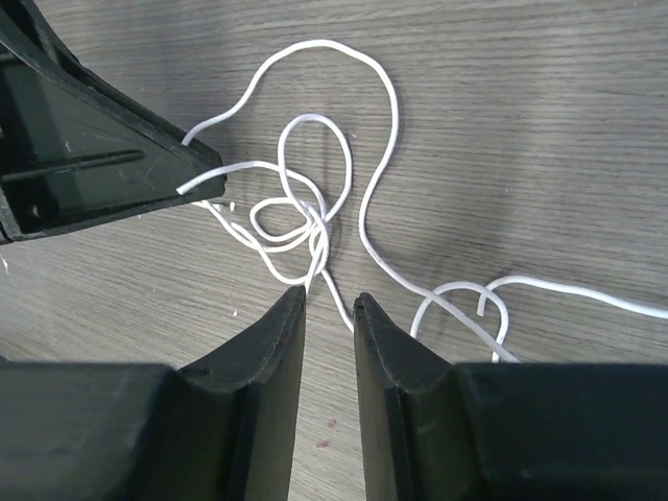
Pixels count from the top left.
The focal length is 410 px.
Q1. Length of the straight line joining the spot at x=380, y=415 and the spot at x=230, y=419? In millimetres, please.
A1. around 25 mm

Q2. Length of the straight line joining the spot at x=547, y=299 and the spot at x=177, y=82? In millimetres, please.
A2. around 218 mm

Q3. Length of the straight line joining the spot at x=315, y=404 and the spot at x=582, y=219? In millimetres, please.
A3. around 155 mm

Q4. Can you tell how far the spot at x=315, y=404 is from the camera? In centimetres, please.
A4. around 21.9 cm

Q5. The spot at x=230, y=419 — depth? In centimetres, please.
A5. around 5.0 cm

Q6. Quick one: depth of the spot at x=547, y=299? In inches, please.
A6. around 6.2 in

